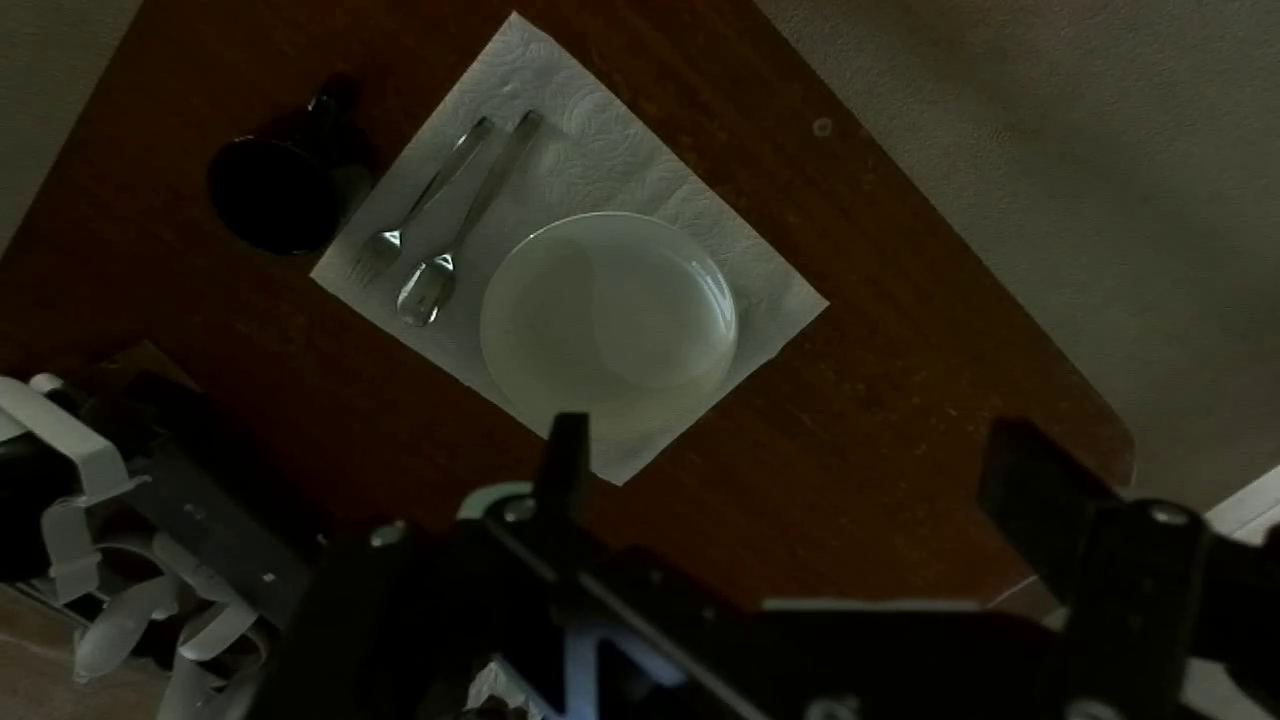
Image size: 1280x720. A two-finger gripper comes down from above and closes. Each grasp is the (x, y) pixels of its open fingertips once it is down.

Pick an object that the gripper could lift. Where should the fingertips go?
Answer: [[264, 115], [346, 232]]

